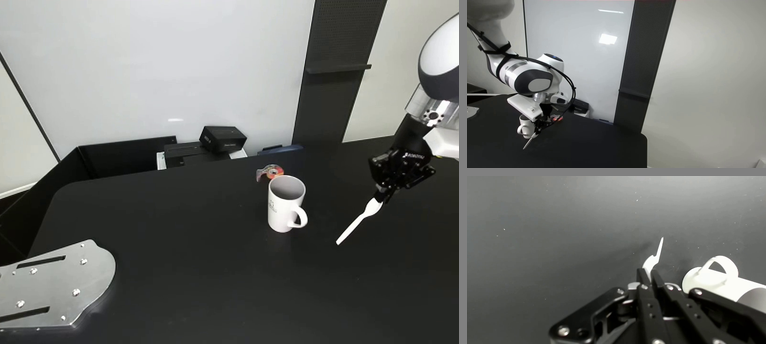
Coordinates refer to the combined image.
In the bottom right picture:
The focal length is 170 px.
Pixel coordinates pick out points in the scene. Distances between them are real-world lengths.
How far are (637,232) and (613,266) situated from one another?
7.9 cm

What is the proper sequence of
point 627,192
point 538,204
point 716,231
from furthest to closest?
point 716,231 → point 627,192 → point 538,204

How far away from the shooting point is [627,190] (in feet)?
0.988

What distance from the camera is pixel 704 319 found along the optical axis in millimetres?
87

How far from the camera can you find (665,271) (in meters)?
0.355

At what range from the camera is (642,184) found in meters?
0.304

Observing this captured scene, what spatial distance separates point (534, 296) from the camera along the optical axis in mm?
315

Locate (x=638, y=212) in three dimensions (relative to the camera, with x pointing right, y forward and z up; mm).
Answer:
(38, 314, 90)

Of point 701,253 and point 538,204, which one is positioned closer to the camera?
point 538,204

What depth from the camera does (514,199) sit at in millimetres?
272

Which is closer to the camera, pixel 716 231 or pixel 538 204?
pixel 538 204

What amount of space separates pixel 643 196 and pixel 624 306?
0.245m

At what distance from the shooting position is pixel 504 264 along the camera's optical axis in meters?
0.292

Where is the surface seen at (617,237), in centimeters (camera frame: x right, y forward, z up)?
(0.2, 31.9, 4.4)

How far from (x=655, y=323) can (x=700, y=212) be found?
32.0 centimetres

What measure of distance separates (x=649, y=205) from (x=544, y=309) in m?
0.276

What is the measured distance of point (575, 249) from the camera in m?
0.309
